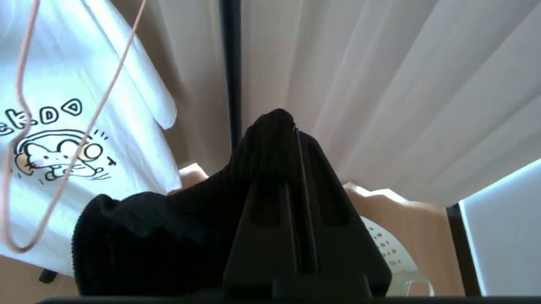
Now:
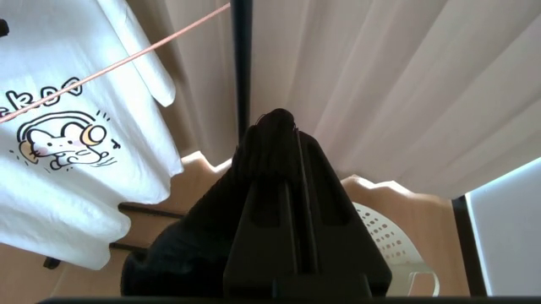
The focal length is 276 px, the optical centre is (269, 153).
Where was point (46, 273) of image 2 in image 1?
[42, 287]
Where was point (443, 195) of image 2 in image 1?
[438, 203]
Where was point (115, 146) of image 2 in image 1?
[110, 163]
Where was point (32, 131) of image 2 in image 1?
[29, 145]
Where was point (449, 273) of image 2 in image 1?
[445, 281]
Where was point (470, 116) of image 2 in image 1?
[458, 126]
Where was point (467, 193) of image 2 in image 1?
[461, 201]
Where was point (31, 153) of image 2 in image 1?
[27, 164]
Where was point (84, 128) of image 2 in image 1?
[80, 145]
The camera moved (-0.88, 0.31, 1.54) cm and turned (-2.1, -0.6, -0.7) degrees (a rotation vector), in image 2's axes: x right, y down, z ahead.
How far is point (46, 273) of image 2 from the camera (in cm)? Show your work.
Match in image 1: (42, 287)
Lens distortion: small
With the camera's turn undone = (42, 287) rotated by (2.1, 0.6, 0.7) degrees = (49, 271)
Shift in x = 49 - 46 = 3 px, too small to triangulate
Estimated depth ≈ 107.2 cm
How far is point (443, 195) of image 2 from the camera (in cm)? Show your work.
Match in image 1: (438, 203)
Lens distortion: small
With the camera's turn undone = (438, 203) rotated by (2.1, 0.6, 0.7) degrees = (440, 195)
Shift in x = 440 - 443 = -3 px, too small to triangulate
Estimated depth ≈ 136.0 cm
